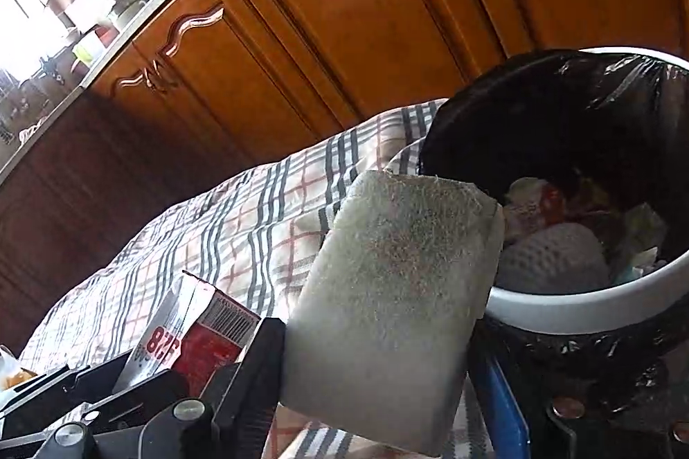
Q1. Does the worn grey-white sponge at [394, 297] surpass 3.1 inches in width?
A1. no

